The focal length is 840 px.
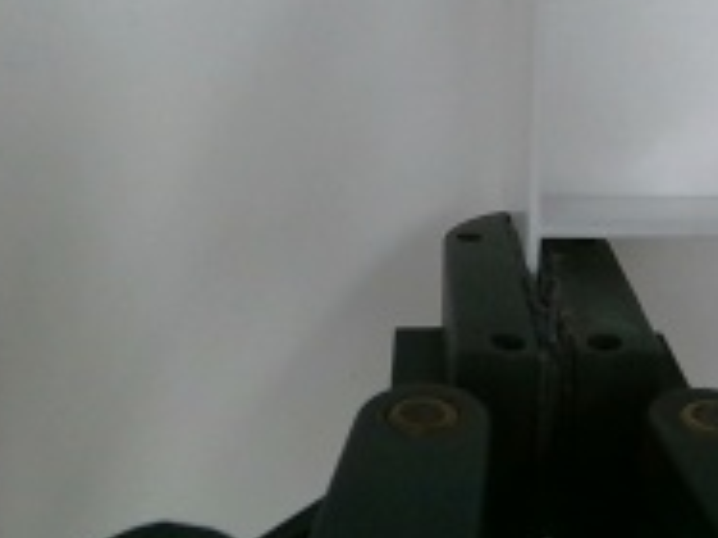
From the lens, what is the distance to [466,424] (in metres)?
0.073

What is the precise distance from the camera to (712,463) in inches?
2.59

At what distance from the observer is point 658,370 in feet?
0.263

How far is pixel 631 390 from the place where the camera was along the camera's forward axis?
8.0 cm

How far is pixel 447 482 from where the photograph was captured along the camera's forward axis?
0.065 metres

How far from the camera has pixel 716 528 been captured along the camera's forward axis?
0.192ft

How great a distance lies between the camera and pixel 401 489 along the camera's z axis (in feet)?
0.213

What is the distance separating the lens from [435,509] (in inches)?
2.46
